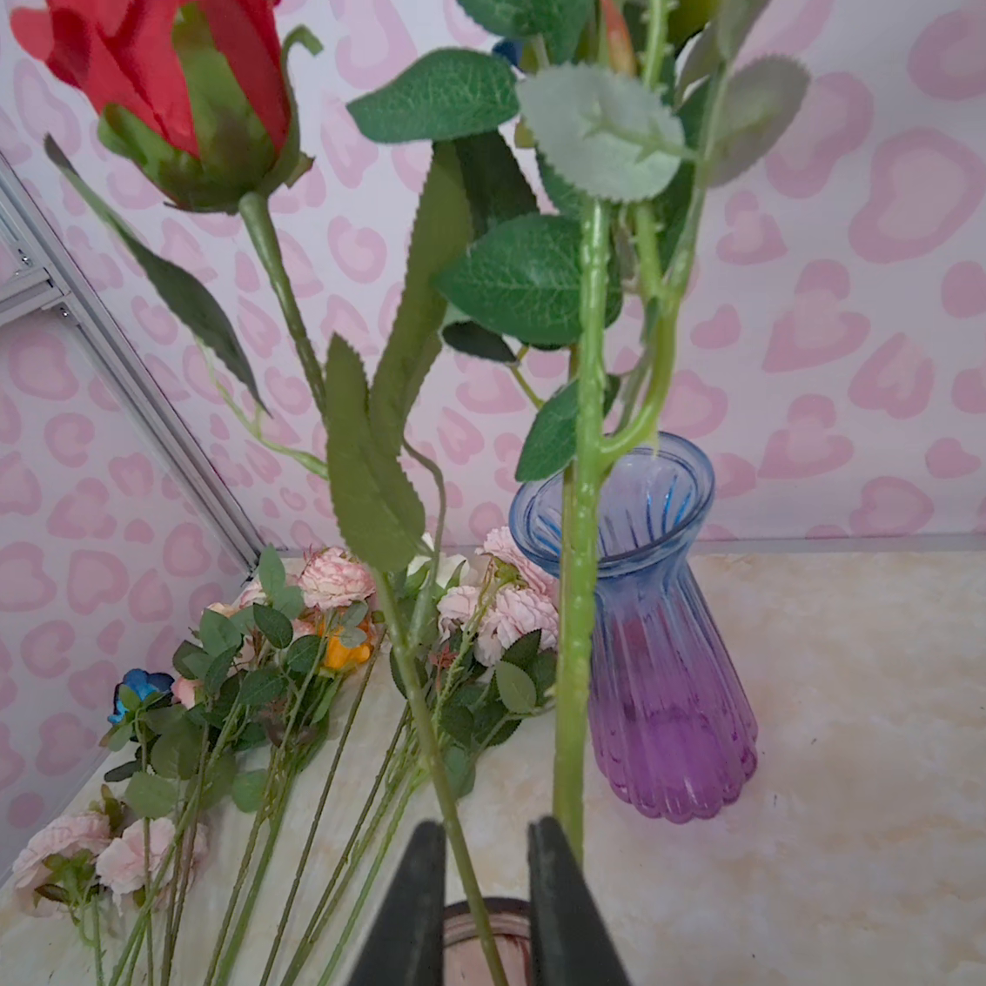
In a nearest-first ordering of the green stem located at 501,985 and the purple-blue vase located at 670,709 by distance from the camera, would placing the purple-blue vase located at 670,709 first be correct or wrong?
wrong
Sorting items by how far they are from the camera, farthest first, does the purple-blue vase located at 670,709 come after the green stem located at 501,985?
no
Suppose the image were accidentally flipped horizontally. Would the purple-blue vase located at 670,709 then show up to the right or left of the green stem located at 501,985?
left
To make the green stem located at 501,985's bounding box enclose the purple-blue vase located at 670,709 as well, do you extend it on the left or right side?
right
